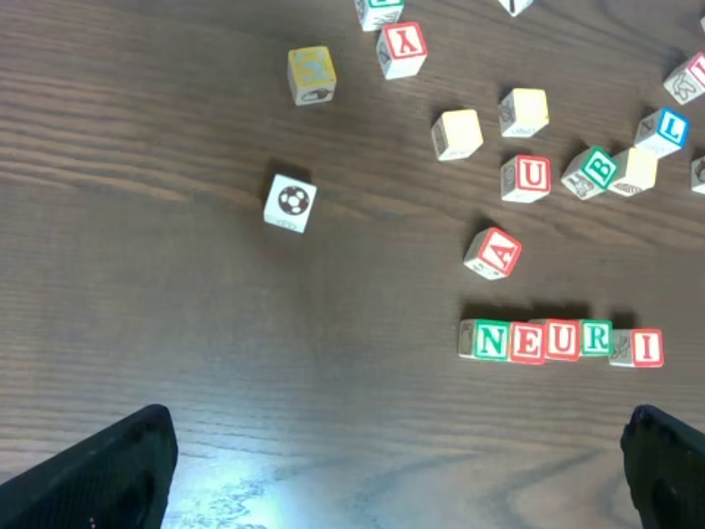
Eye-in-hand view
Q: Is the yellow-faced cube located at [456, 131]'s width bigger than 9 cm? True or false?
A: False.
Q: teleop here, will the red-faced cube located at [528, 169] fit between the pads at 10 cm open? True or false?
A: True.
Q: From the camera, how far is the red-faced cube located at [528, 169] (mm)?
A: 387
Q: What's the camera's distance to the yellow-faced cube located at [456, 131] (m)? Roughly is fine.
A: 0.37
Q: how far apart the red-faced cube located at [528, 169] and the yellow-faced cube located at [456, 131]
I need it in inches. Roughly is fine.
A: 3
